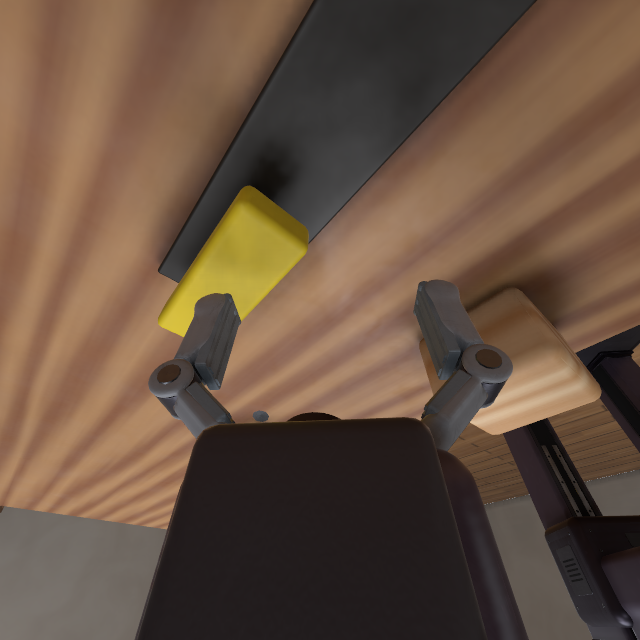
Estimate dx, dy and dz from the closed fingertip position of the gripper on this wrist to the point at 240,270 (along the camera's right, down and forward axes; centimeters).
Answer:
(-3.7, -1.5, 1.6)

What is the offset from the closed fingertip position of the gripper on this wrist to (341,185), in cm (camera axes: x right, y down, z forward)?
(0.9, -5.9, 3.1)

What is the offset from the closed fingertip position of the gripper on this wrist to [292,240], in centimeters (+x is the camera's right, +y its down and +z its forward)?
(-1.3, -2.5, 0.6)

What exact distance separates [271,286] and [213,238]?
32 millimetres

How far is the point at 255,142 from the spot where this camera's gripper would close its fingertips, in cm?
8.1

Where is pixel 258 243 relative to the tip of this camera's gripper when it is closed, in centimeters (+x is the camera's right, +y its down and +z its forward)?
(-2.7, -2.4, 0.6)

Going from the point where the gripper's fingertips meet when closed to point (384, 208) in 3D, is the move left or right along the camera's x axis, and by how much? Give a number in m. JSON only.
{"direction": "right", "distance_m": 0.034}

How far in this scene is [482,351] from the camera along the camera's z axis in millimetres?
86

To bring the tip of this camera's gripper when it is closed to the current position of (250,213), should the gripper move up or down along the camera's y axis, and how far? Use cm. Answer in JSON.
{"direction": "up", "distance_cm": 3.3}

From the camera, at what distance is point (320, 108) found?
0.128m

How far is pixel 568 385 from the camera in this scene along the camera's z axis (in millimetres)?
183

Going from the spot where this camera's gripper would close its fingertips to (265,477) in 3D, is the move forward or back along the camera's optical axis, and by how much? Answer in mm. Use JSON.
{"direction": "back", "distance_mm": 85}

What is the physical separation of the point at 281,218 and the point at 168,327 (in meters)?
0.086

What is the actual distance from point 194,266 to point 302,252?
0.049m

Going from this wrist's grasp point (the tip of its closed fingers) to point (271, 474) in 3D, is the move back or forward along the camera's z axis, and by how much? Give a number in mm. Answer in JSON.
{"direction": "back", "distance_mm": 84}

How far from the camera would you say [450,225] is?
0.174m

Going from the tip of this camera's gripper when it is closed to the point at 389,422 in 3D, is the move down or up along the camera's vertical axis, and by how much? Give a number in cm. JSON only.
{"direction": "down", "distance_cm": 2.1}

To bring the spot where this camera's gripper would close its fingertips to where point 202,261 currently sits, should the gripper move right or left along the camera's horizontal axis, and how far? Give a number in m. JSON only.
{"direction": "left", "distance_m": 0.053}

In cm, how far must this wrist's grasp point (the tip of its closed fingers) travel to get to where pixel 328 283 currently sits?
8.6

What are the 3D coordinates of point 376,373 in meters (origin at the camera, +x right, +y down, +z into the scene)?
(0.052, 0.049, 0.277)
